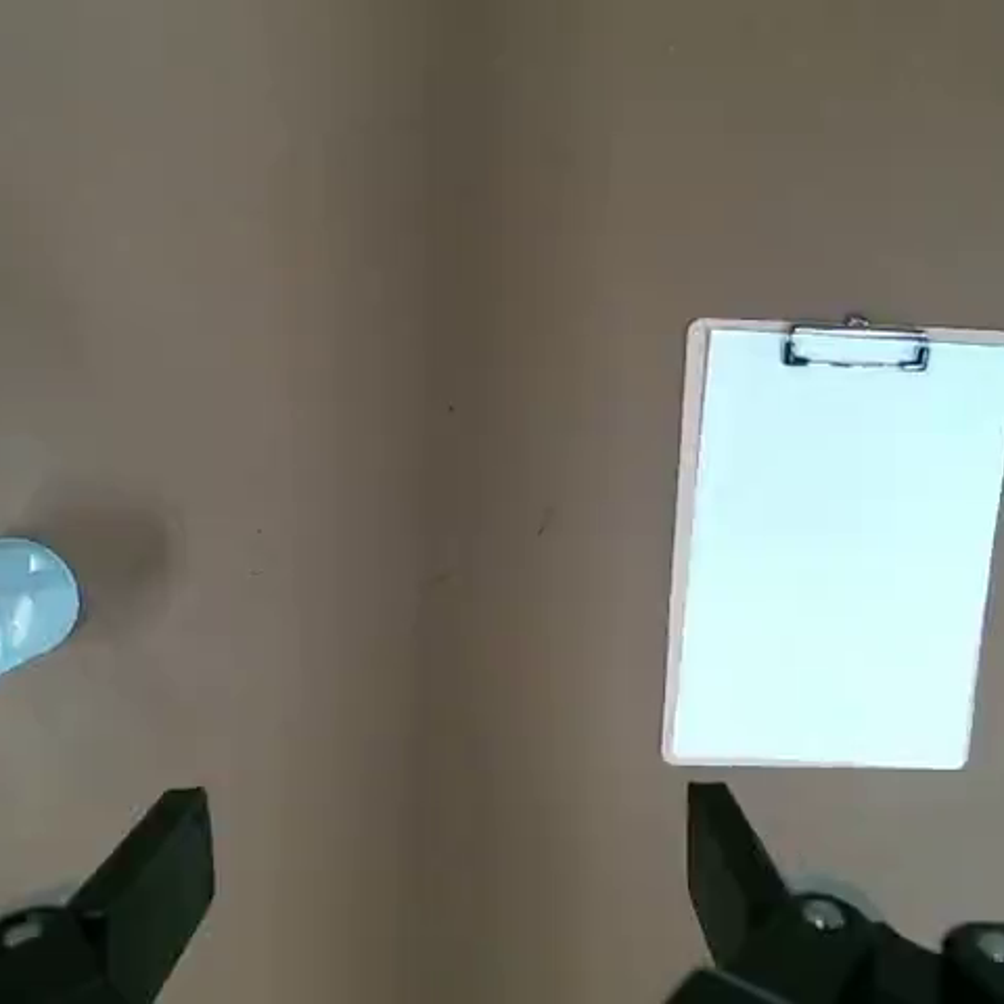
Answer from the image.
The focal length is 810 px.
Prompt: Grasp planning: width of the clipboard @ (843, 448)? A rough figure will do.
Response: 22 cm

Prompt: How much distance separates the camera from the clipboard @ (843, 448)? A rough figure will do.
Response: 55 cm

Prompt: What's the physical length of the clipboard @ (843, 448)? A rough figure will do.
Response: 31 cm

